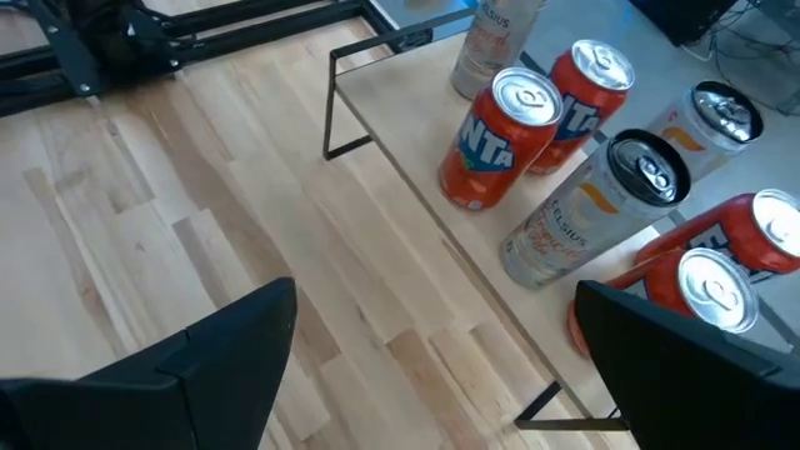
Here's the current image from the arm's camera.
The white can located at [504, 19] has a depth from the camera of 353 mm.
The red can located at [506, 131] has a depth from the camera of 286 mm.
The orange can located at [693, 280] has a depth from the camera of 249 mm.
Edge to edge, the red can located at [506, 131] spans 61 mm.
